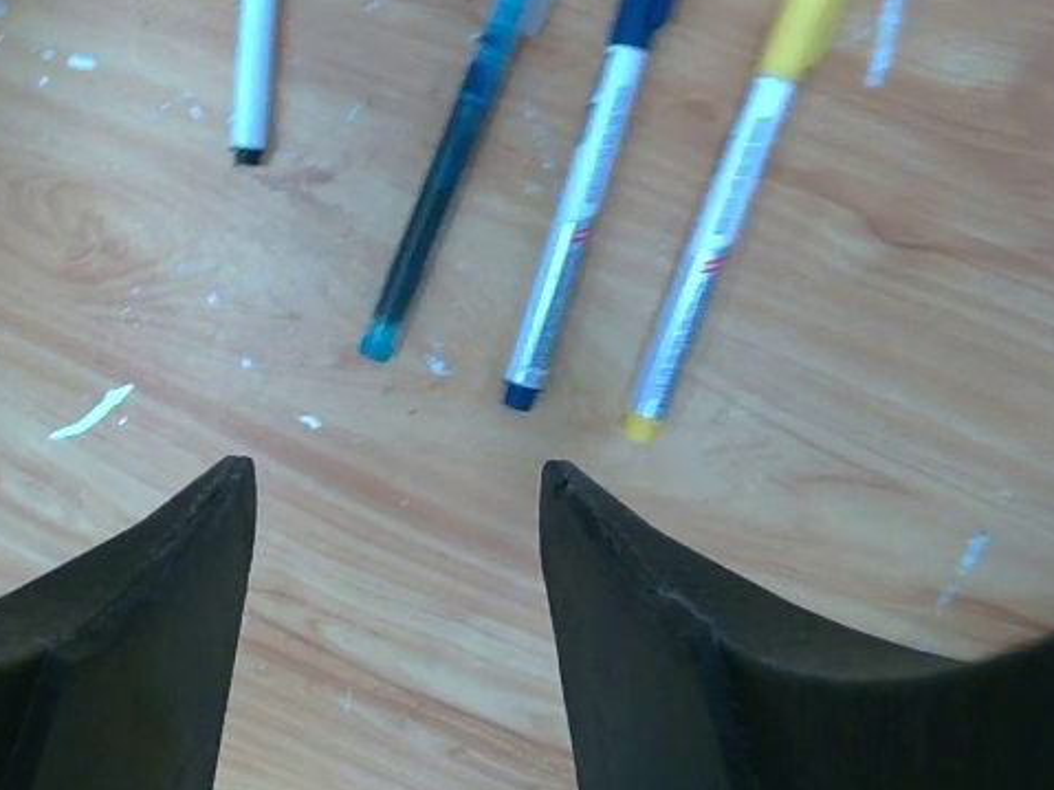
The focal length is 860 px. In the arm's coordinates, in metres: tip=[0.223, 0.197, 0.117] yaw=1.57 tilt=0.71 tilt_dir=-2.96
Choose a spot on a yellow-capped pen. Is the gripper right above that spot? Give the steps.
Yellow-capped pen: at (740, 172)
Spot straight below the gripper: (435, 372)
Error right in the image ≈ 0.079 m
Error up in the image ≈ 0.057 m
Image right, in the arm's axes = (cos(yaw), sin(yaw)) = (cos(1.57), sin(1.57)) = (0.001, 1.000)
Image up, in the arm's axes = (-sin(yaw), cos(yaw)) = (-1.000, 0.001)
Move = error right × image right + error up × image up = 0.079 × (0.001, 1.000) + 0.057 × (-1.000, 0.001) = (-0.057, 0.079) m
Goal = tip + move = (0.223, 0.197) + (-0.057, 0.079) = (0.166, 0.276) m
Length of the move = √((-0.057)² + 0.079²) = 0.097 m
Lined up (within 0.02 m)? 0.097 ≥ 0.02, so no
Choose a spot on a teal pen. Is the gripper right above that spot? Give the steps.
Teal pen: at (441, 188)
Spot straight below the gripper: (435, 372)
Error right in the image ≈ 0.002 m
Error up in the image ≈ 0.053 m
Image right, in the arm's axes = (cos(yaw), sin(yaw)) = (cos(1.57), sin(1.57)) = (0.001, 1.000)
Image up, in the arm's axes = (-sin(yaw), cos(yaw)) = (-1.000, 0.001)
Move = error right × image right + error up × image up = 0.002 × (0.001, 1.000) + 0.053 × (-1.000, 0.001) = (-0.053, 0.002) m
Goal = tip + move = (0.223, 0.197) + (-0.053, 0.002) = (0.170, 0.199) m
Length of the move = √((-0.053)² + 0.002²) = 0.053 m
Lined up (within 0.02 m)? 0.053 ≥ 0.02, so no
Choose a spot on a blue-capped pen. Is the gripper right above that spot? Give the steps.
Blue-capped pen: at (597, 150)
Spot straight below the gripper: (435, 372)
Error right in the image ≈ 0.043 m
Error up in the image ≈ 0.062 m
Image right, in the arm's axes = (cos(yaw), sin(yaw)) = (cos(1.57), sin(1.57)) = (0.001, 1.000)
Image up, in the arm's axes = (-sin(yaw), cos(yaw)) = (-1.000, 0.001)
Move = error right × image right + error up × image up = 0.043 × (0.001, 1.000) + 0.062 × (-1.000, 0.001) = (-0.062, 0.043) m
Goal = tip + move = (0.223, 0.197) + (-0.062, 0.043) = (0.161, 0.240) m
Length of the move = √((-0.062)² + 0.043²) = 0.075 m
Lined up (within 0.02 m)? 0.075 ≥ 0.02, so no
